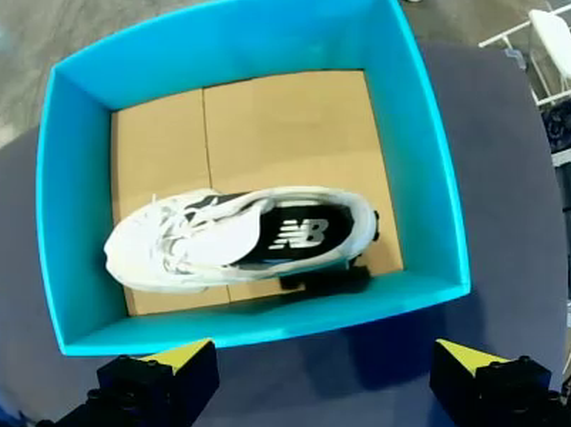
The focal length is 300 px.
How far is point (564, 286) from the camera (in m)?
0.40
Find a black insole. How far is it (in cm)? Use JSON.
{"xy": [298, 234], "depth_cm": 29.6}
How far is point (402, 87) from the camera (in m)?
0.26
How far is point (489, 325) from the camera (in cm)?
37.3
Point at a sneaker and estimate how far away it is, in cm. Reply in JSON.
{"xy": [197, 241], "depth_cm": 23.8}
